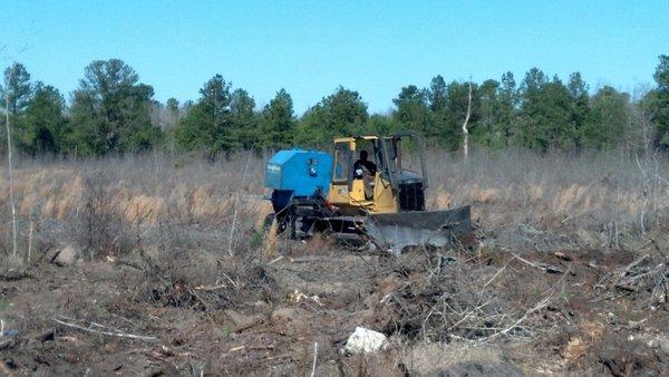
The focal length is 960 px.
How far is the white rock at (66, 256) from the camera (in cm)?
1421.1
